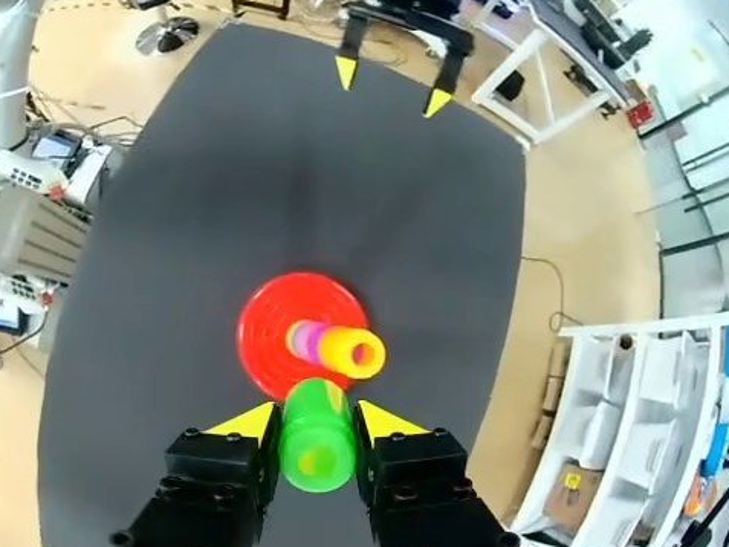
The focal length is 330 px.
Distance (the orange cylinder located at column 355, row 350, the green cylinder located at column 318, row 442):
10.8cm.
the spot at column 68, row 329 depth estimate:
31.4cm.
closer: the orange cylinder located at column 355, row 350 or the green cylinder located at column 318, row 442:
The green cylinder.
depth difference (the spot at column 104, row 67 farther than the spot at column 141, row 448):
70.3cm.
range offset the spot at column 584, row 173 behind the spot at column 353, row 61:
143.8cm.
